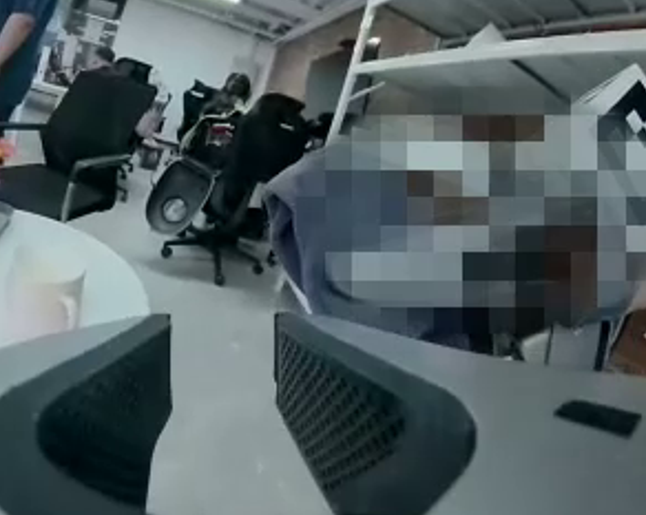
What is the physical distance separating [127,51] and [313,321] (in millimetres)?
4994

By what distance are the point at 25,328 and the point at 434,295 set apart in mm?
365

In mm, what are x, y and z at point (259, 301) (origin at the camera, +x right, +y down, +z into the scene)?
(-353, 262, 1969)

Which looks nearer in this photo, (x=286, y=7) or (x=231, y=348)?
(x=231, y=348)

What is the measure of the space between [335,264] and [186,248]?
2.157m

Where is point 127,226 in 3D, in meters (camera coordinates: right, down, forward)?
(-1.308, -0.154, 2.025)

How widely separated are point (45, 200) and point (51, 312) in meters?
1.016

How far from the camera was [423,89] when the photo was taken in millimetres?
1694

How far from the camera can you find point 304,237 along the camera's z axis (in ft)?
0.550

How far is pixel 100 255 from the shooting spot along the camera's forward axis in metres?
0.494

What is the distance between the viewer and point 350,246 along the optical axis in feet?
0.557

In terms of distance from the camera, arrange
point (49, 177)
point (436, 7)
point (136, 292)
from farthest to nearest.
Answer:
point (436, 7), point (49, 177), point (136, 292)

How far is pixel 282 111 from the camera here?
164.5cm

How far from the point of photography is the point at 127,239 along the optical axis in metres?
1.884

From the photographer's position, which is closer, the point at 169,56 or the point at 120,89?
the point at 120,89

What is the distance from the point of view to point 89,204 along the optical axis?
1.092m

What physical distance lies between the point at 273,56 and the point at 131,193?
313.2 cm

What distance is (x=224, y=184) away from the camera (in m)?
1.730

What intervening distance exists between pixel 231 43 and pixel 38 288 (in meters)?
4.853

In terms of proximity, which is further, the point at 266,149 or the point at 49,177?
the point at 266,149

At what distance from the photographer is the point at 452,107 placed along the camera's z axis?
1902mm

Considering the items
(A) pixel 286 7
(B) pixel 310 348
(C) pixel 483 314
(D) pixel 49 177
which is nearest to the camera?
(B) pixel 310 348

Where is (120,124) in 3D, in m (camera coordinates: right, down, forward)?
(-0.865, -0.546, 1.184)
